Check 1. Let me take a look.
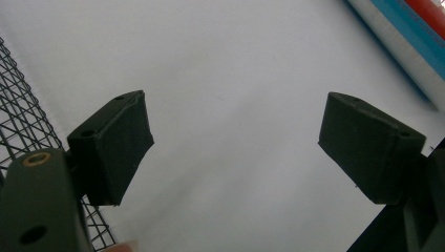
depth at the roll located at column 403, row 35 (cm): 17.9
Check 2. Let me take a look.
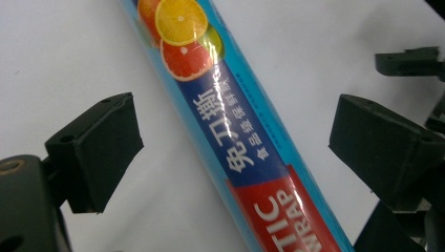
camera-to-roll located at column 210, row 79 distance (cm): 13.3
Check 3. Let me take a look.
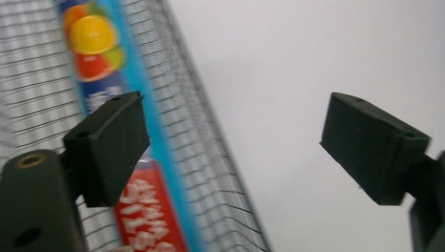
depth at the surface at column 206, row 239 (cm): 20.5
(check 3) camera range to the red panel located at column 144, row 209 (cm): 14.5
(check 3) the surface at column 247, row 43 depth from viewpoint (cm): 26.4
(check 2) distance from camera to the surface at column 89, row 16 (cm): 17.8
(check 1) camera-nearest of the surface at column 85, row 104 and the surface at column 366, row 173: surface at column 366, row 173
